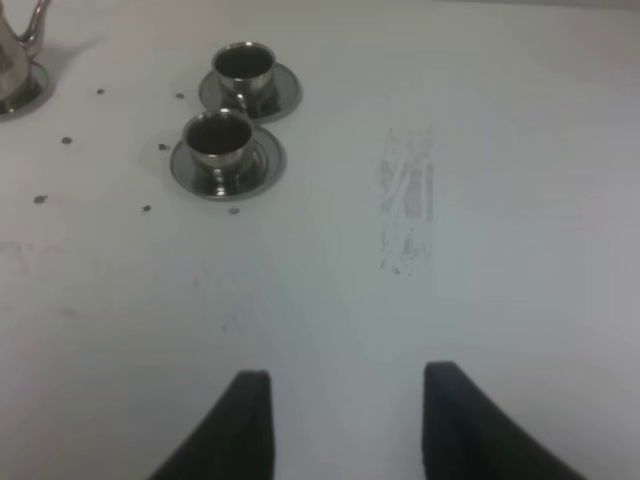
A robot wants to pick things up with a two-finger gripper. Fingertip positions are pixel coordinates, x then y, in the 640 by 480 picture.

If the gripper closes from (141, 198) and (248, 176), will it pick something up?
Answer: No

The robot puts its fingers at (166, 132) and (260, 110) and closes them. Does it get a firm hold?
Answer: No

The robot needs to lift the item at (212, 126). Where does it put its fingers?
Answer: [[172, 172], [274, 153]]

